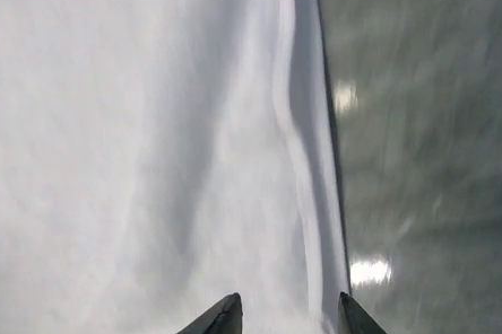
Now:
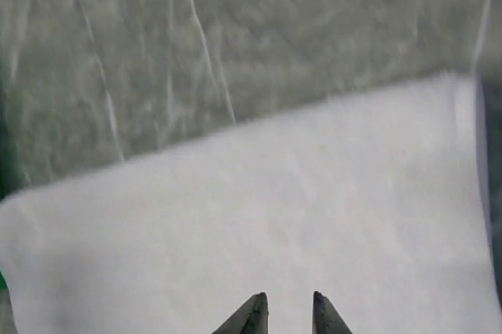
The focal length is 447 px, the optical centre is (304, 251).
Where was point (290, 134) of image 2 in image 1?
out of view
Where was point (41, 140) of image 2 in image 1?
out of view
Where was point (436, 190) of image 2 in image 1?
out of view
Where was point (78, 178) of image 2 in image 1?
out of view
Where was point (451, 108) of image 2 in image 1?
out of view
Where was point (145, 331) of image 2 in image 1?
out of view
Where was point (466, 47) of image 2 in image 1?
out of view
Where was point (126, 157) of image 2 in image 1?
out of view
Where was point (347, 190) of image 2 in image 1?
out of view
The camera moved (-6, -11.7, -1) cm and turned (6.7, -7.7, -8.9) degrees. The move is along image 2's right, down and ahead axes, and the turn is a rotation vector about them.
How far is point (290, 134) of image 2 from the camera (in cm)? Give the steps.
Same point in image 1: out of view, so can't triangulate
Estimated depth ≈ 26.0 cm
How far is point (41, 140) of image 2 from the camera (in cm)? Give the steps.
Same point in image 1: out of view, so can't triangulate
Estimated depth ≈ 37.8 cm
